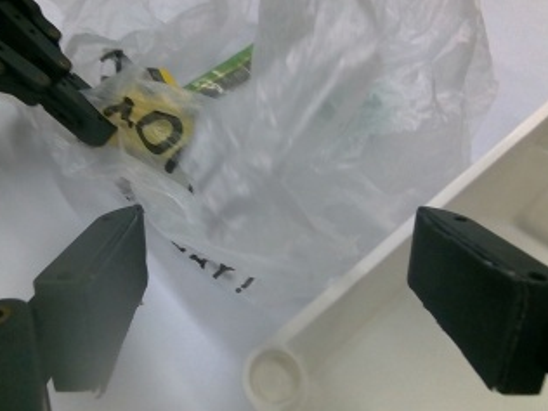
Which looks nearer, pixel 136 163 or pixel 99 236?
pixel 99 236

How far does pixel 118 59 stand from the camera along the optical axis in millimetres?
252

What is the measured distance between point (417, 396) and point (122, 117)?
0.210 meters

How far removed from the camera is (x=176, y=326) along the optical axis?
0.651ft

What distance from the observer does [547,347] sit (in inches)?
2.75

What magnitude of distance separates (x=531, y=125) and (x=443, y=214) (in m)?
0.103

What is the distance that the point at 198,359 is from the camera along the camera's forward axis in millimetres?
189

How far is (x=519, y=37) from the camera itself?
324mm

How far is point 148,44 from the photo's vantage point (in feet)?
0.971

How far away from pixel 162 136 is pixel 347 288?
0.420 ft

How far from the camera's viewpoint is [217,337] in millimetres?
196

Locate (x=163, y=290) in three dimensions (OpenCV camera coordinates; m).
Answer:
(-0.063, 0.048, 0.210)

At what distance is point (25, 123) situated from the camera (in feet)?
0.963

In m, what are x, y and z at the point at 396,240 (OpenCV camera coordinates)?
(0.044, 0.013, 0.140)

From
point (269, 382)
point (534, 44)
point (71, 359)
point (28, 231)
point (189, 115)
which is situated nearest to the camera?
point (71, 359)

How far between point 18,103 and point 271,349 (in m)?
0.311

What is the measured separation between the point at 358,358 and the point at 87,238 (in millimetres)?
157

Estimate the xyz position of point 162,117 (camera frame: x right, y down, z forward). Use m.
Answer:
(-0.060, -0.048, 0.199)

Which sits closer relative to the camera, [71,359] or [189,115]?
[71,359]

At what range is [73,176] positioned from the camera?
258 mm

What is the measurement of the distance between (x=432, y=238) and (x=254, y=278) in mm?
132

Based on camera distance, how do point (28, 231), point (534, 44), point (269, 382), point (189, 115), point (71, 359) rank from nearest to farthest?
point (71, 359) < point (269, 382) < point (189, 115) < point (28, 231) < point (534, 44)

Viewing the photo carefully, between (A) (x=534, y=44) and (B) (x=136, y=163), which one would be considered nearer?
(B) (x=136, y=163)
